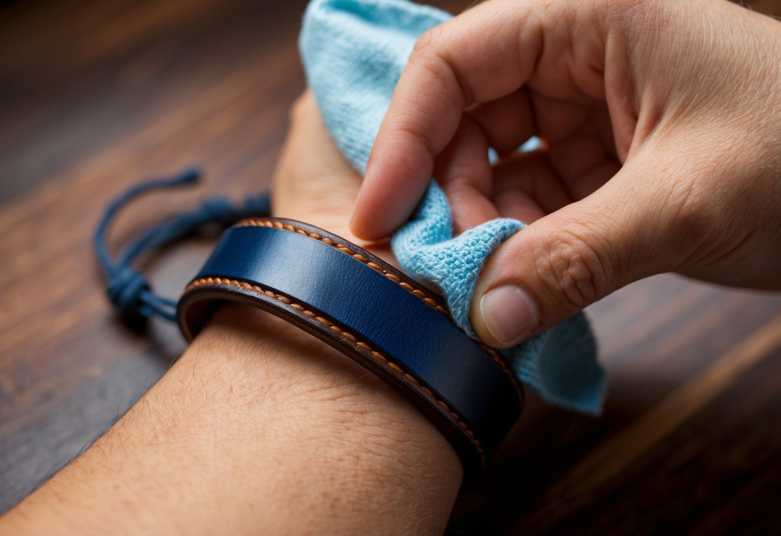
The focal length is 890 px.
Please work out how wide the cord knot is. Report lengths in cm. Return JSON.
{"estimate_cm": 0.9}
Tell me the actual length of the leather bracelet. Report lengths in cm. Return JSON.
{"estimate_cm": 6.0}
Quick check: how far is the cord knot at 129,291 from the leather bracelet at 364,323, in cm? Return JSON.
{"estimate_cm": 7.3}
